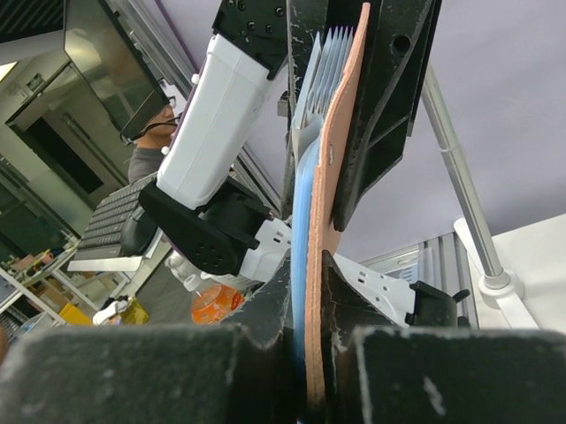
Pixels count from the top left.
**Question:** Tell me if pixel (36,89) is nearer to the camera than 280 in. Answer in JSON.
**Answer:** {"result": true}

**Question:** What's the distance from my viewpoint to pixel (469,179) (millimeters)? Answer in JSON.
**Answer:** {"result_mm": 453}

